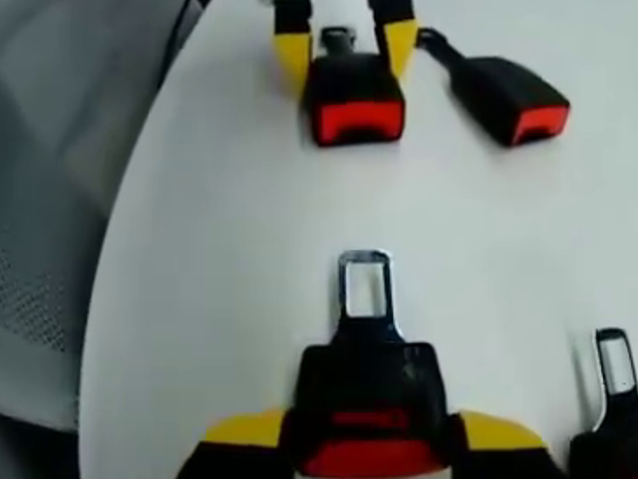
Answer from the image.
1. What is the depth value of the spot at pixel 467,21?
about 295 mm
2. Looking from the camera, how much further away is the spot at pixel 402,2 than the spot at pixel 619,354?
about 69 mm
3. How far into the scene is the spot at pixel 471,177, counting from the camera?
about 181 mm
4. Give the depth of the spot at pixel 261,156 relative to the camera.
about 201 mm
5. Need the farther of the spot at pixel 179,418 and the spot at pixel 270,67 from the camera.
the spot at pixel 270,67
